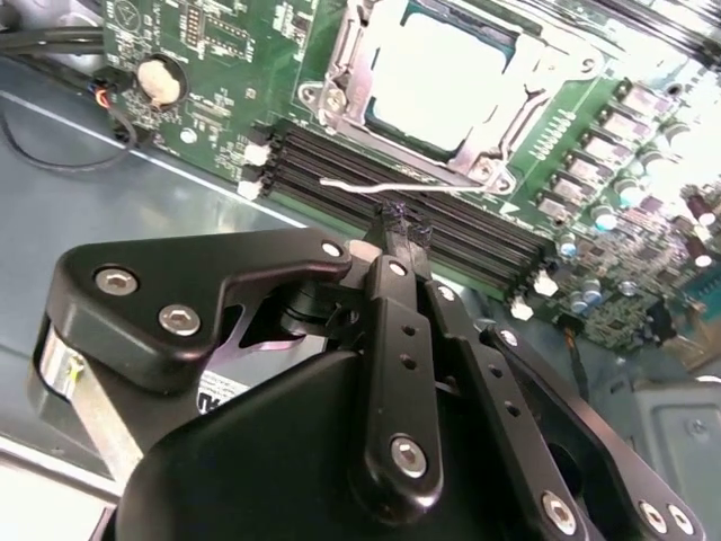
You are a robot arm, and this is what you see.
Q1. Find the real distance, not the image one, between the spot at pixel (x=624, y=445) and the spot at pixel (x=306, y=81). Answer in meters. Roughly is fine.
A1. 0.17 m.

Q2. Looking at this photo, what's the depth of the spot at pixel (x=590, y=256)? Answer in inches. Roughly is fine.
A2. 8 in.

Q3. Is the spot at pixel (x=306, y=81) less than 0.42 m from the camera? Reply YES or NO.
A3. YES.

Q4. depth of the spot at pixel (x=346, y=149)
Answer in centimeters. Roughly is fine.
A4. 20 cm.

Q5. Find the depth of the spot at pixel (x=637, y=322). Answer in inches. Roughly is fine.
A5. 9 in.

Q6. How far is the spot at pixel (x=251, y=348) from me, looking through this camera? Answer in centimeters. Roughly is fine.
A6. 10 cm.

